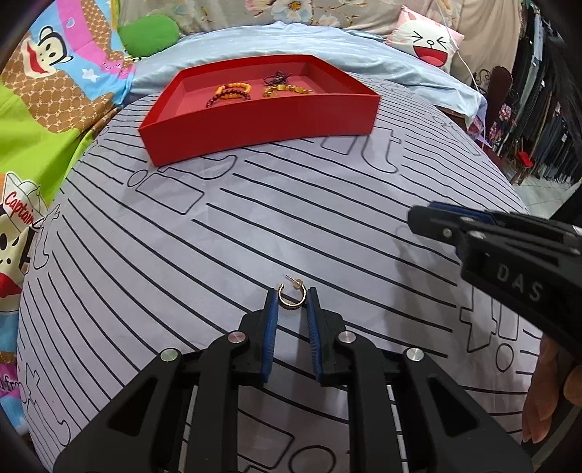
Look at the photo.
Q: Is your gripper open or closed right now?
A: Nearly closed, with a small gap
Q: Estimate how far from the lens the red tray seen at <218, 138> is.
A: 7.5 inches
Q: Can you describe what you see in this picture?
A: A black gripper is over a striped table, with a small gold hoop at its tips and a red tray of beaded jewellery further back.
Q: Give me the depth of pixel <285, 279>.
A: 5.4 inches
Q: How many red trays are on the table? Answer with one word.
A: One
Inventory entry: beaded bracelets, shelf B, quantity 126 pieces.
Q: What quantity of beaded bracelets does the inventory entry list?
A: The entry lists 126 pieces.
